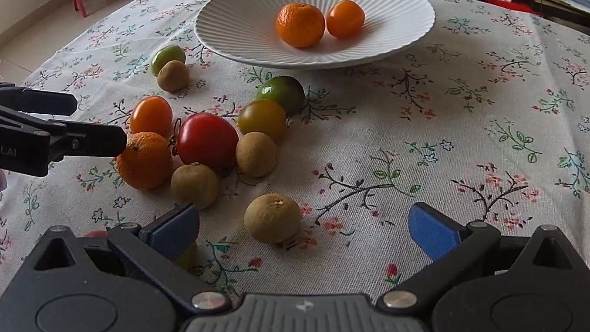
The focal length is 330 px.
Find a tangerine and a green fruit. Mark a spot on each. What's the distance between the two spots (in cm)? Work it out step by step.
Tangerine: at (300, 23), depth ~ 25.8 cm
Green fruit: at (285, 90), depth ~ 21.2 cm
Gap across the image ~ 6.2 cm
Depth gap = 25.8 - 21.2 = 4.6 cm
Straight-line distance = sqrt(gap across the image**2 + depth gap**2) = sqrt(6.2**2 + 4.6**2) = 7.7 cm
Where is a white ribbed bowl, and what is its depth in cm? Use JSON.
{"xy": [234, 25], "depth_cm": 27.8}
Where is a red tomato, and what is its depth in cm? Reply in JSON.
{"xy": [208, 139], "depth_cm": 17.9}
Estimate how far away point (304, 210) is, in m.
0.169
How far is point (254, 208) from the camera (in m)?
0.147
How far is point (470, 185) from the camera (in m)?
0.166
